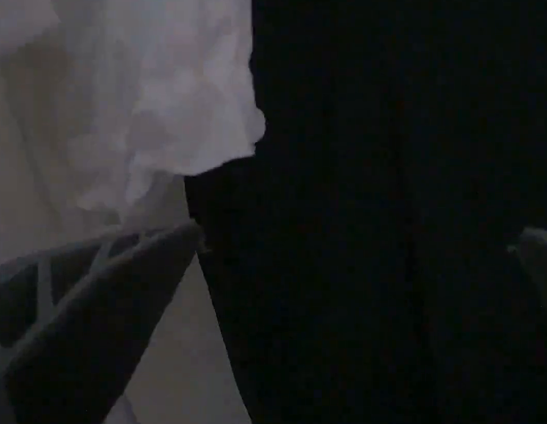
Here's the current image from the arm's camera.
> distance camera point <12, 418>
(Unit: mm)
Approximately 72 millimetres
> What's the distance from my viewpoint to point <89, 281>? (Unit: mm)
Approximately 91 millimetres
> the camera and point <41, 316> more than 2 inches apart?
Yes
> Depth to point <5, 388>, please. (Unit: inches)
Approximately 2.8 inches
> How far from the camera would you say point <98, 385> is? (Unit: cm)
Approximately 9.1 centimetres
